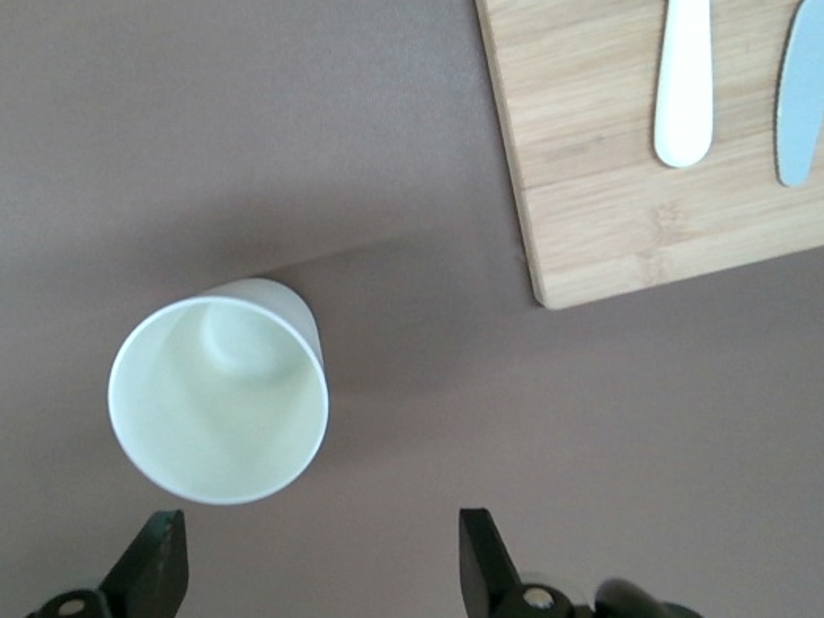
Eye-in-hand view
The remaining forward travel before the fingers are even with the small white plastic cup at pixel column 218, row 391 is 0.112 m.
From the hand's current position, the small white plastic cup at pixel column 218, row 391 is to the left.
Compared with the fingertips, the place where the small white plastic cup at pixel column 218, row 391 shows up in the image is higher.
